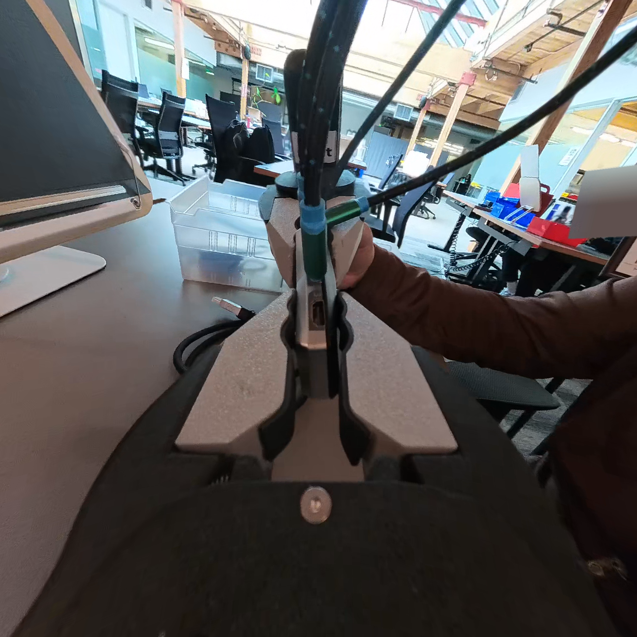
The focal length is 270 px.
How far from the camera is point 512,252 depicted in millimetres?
2310

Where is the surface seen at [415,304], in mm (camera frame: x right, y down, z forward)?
(124, -18, 342)

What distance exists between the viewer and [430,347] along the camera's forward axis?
36.0 cm

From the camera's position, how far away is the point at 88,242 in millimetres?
388

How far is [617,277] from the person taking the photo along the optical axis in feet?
2.340

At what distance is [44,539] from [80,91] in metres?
0.388

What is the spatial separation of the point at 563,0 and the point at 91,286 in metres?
6.191

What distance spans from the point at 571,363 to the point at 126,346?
0.512 metres

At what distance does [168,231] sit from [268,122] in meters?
3.288

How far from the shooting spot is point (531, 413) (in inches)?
41.04

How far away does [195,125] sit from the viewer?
3.632 metres

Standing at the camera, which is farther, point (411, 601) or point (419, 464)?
point (419, 464)

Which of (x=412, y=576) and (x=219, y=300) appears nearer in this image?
(x=412, y=576)

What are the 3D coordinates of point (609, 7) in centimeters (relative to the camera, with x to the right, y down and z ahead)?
(299.0, -319.5, 274.8)

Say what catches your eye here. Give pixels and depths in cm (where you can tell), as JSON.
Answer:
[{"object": "blue collar", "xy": [313, 216], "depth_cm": 10.1}, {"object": "monitor", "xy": [51, 138], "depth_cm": 23.7}, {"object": "clear plastic bin", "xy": [220, 234]}, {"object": "dark table", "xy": [86, 362], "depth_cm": 22.6}, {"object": "HDMI switch", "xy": [312, 362], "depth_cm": 10.2}, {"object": "black cable", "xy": [229, 307]}]

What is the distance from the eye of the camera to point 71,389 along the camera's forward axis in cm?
20.3

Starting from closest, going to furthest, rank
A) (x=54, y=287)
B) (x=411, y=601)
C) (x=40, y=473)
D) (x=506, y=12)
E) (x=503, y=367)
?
(x=411, y=601), (x=40, y=473), (x=54, y=287), (x=503, y=367), (x=506, y=12)

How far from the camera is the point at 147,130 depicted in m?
3.082
